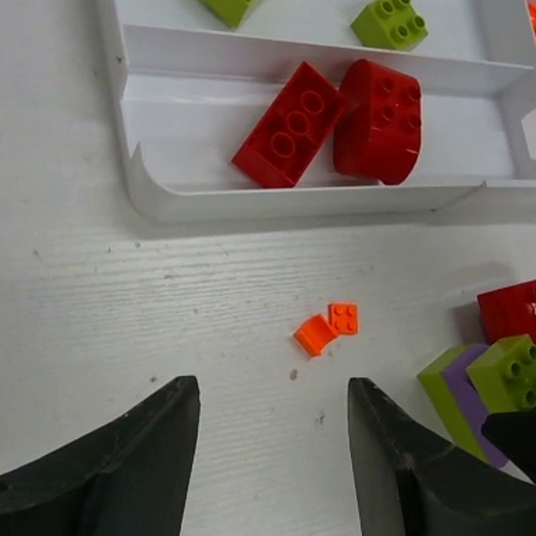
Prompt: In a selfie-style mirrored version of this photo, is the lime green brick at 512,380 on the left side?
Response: Yes.

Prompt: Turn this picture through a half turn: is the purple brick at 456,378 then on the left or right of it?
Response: Left.

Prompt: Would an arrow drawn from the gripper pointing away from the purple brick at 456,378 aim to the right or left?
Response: Left.

